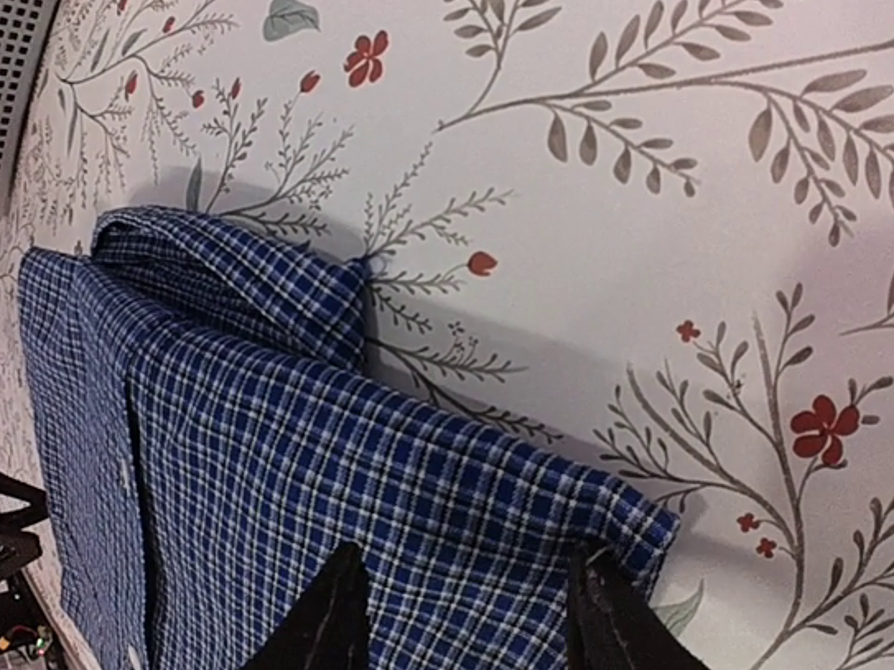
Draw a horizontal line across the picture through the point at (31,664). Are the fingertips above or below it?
In the picture, the fingertips are above the point at (31,664).
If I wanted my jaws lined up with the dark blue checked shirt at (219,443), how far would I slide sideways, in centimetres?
That's 6.3 centimetres to the left.
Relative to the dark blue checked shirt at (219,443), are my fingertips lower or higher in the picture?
In the picture, the fingertips appear lower than the dark blue checked shirt at (219,443).
